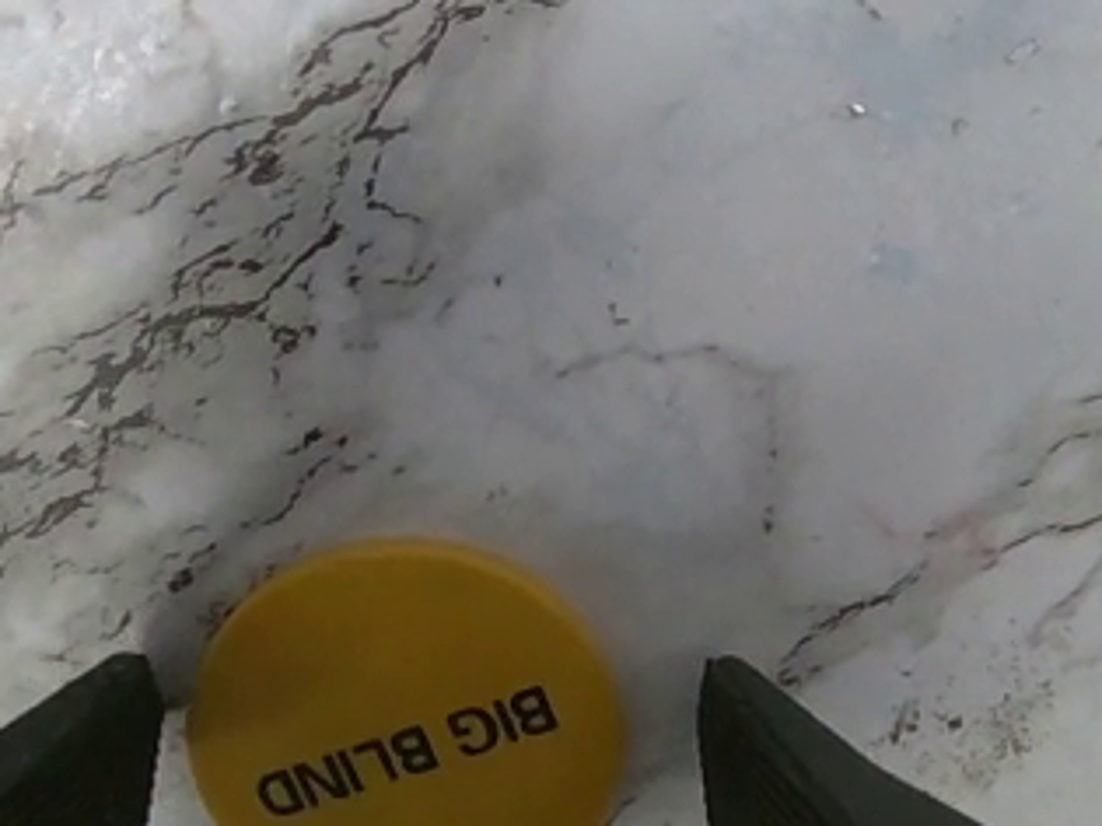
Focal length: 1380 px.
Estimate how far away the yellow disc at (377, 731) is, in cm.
15.3
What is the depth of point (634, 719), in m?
0.154
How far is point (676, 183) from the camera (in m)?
0.131
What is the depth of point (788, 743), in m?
0.116
